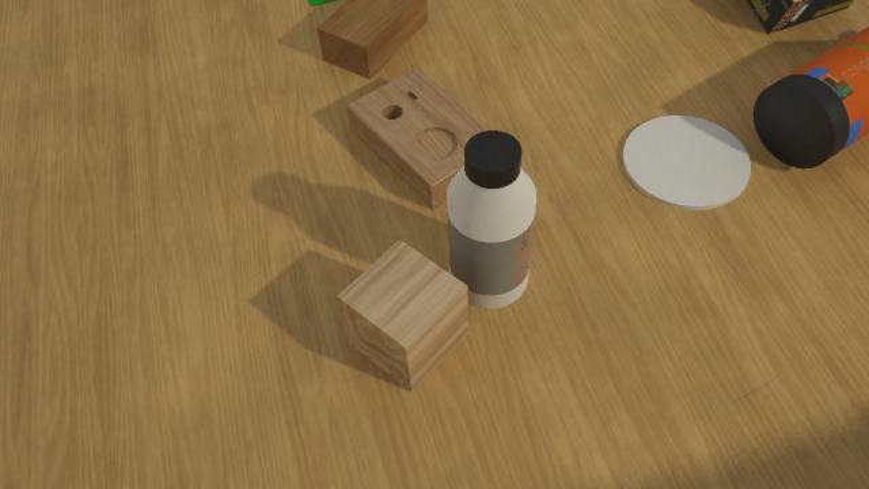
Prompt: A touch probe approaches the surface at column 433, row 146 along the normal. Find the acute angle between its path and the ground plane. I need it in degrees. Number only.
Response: 90

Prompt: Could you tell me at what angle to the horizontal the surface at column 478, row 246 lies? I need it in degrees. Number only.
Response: 90

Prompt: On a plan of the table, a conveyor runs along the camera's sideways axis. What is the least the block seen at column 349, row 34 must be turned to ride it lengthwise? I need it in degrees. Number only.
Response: 58

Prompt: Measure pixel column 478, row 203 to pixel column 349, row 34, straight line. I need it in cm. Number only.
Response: 24.7

